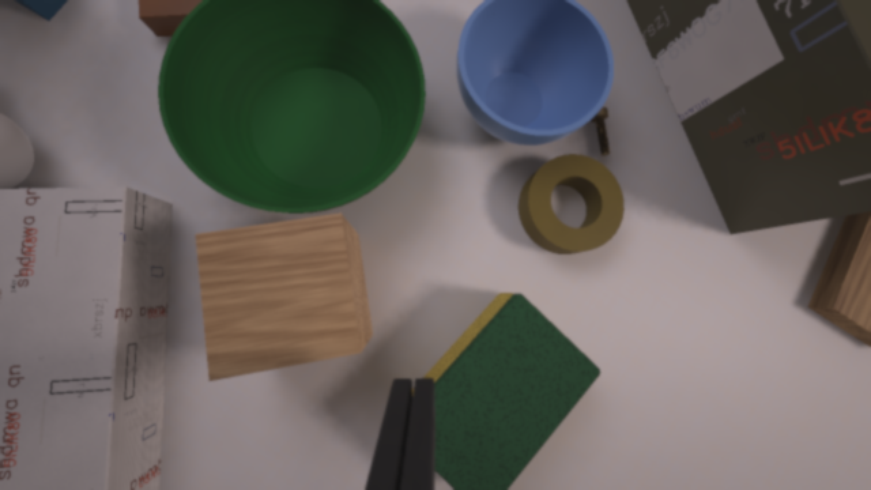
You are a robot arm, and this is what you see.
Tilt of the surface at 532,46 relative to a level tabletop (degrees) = 51
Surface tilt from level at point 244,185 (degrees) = 63
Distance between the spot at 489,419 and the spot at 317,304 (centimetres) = 10.1
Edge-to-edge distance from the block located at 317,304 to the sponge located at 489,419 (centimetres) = 3.8
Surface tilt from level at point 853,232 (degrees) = 89
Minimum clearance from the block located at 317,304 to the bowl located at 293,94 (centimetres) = 0.6
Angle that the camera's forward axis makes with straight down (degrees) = 9
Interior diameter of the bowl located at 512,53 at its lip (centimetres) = 8.1
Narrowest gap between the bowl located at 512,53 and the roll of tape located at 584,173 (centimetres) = 1.0
